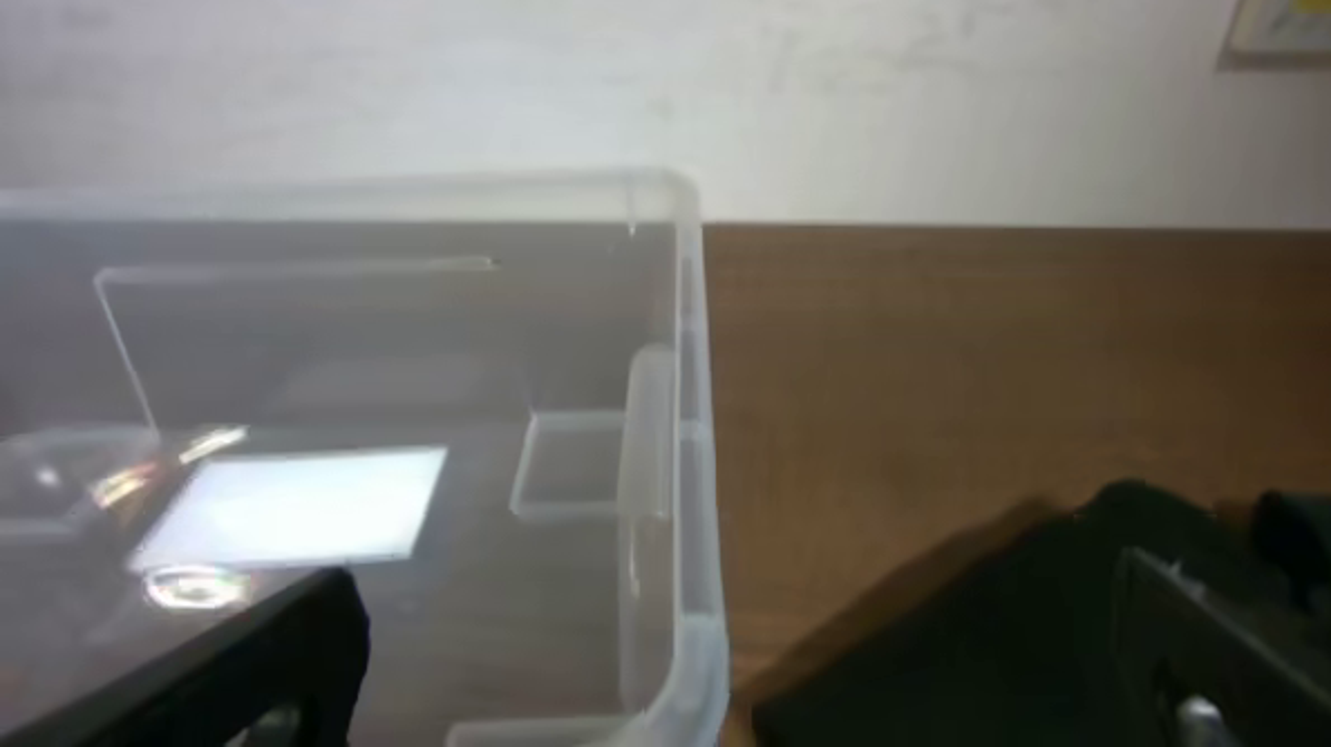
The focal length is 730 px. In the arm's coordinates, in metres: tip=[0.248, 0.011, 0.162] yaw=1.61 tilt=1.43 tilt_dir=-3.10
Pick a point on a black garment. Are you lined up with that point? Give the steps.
Black garment: pixel (1052, 611)
Going straight down, the gripper lands: below the image
Gap right in the image: about 0.139 m
Gap up in the image: about 0.132 m
Image right, in the arm's axes = (cos(yaw), sin(yaw)) = (cos(1.61), sin(1.61)) = (-0.039, 0.999)
Image up, in the arm's axes = (-sin(yaw), cos(yaw)) = (-0.999, -0.039)
Move = gap right * image right + gap up * image up = 0.139 * (-0.039, 0.999) + 0.132 * (-0.999, -0.039) = (-0.137, 0.134) m
New position = tip + move = (0.248, 0.011) + (-0.137, 0.134) = (0.111, 0.145) m
Distance to move = sqrt((-0.137)^2 + 0.134^2) = 0.192 m
Lined up (within 0.02 m)? 0.192 >= 0.02, so no
